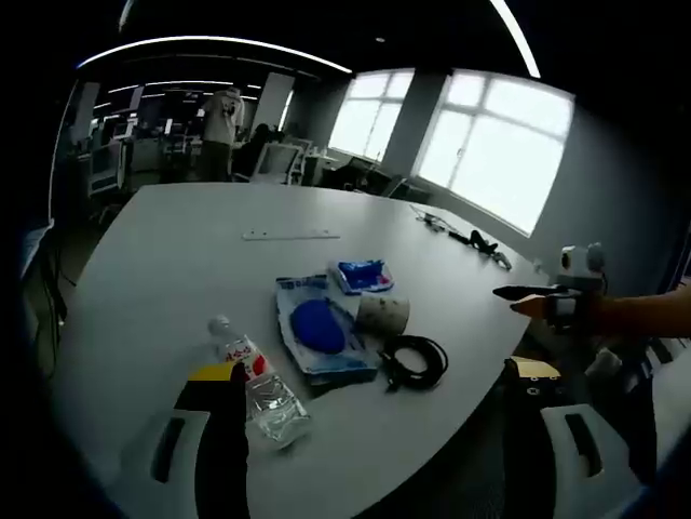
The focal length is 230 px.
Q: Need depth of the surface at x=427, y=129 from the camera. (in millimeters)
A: Roughly 2553 mm from the viewpoint.
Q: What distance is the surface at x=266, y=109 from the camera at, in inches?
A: Somewhere near 156.7 in.
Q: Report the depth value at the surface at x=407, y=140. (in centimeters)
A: Around 281.3 cm.
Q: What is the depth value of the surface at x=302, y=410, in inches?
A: Depth: 7.5 in.
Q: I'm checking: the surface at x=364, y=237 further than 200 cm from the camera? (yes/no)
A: no
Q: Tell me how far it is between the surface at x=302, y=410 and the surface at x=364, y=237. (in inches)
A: Around 24.1 in, point to point.
